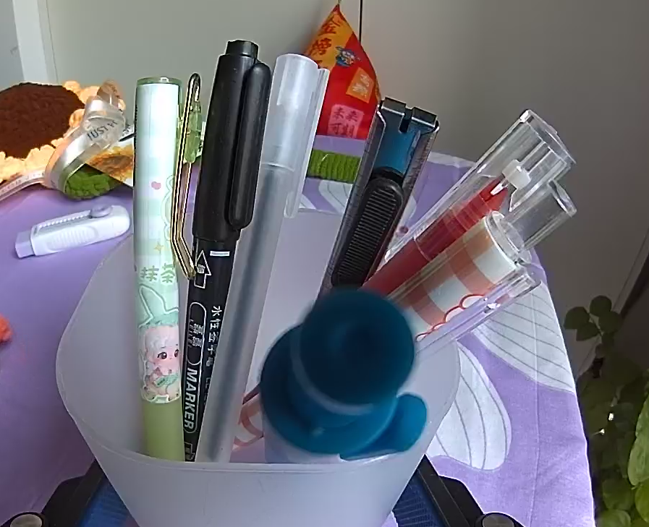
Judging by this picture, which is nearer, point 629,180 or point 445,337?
point 445,337

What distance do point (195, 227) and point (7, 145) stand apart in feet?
1.094

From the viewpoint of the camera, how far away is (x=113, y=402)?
93 mm

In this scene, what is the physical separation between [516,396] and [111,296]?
0.562ft

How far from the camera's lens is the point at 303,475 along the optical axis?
0.066 metres

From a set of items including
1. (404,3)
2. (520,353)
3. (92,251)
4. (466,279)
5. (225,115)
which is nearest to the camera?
(466,279)

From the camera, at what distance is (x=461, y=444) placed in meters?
0.161

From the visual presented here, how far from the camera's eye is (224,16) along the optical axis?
1.843 feet

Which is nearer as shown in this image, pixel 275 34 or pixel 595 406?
pixel 595 406

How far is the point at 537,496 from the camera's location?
0.463ft

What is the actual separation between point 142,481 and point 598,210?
0.737 meters

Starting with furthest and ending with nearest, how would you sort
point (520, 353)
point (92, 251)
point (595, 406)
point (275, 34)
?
1. point (275, 34)
2. point (595, 406)
3. point (92, 251)
4. point (520, 353)

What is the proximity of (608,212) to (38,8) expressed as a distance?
98.7 cm

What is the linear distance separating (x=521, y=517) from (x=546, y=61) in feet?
1.932

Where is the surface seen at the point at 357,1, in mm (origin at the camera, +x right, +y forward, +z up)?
(55, 529, 354)

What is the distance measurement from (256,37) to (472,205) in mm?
601

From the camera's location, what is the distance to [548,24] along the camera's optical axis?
491 millimetres

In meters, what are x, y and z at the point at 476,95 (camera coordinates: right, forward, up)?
(0.216, 0.572, 0.238)

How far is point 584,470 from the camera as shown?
5.90 inches

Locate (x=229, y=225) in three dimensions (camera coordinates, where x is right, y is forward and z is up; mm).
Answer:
(-20, 95, 8)

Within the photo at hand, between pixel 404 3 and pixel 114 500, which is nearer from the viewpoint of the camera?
pixel 114 500

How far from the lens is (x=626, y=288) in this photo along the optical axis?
0.673 metres

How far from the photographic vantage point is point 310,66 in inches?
3.83
